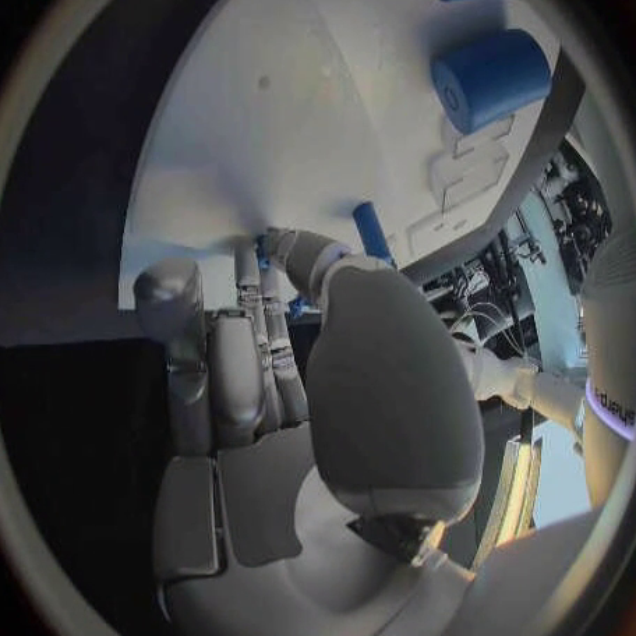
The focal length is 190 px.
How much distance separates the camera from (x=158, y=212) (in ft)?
0.207

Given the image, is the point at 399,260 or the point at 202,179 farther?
the point at 399,260

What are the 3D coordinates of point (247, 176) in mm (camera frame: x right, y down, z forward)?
(-33, -54, 75)

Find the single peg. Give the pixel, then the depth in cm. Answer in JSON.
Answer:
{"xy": [371, 229], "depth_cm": 11.6}

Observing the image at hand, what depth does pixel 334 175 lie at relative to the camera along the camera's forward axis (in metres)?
0.097

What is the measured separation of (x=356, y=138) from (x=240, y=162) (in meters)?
0.061

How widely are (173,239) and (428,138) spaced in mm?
167

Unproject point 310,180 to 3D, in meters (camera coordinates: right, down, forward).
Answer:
(-0.004, -0.062, 0.094)

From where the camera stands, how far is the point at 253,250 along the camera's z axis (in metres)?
0.118

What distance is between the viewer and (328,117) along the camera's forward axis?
0.066m

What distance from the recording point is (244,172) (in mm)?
72

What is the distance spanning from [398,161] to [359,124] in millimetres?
45

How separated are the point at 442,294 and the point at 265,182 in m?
1.663

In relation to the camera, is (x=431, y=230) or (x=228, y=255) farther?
(x=431, y=230)

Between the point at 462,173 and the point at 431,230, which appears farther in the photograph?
the point at 431,230

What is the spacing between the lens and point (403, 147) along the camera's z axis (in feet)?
0.310

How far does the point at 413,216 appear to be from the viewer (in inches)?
6.92

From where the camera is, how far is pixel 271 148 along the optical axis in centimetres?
6.8
